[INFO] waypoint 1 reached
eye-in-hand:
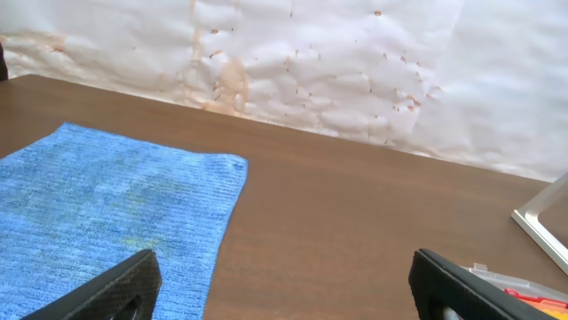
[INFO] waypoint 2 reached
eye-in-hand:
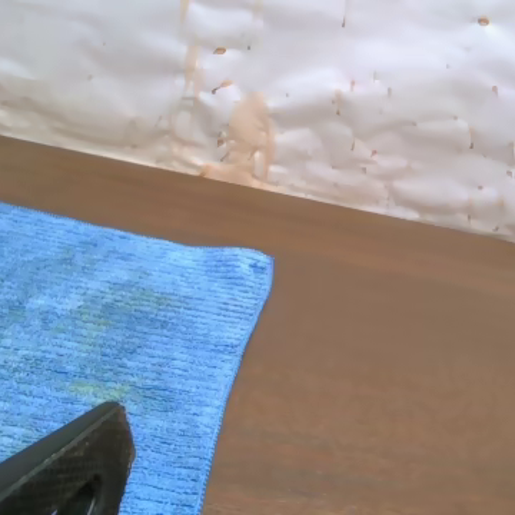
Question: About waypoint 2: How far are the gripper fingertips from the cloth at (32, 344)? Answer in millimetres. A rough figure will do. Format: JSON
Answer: {"value_mm": 300}

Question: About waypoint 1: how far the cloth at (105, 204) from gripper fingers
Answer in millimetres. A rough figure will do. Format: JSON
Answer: {"value_mm": 308}

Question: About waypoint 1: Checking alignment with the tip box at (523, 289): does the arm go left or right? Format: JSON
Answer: {"value": "right"}

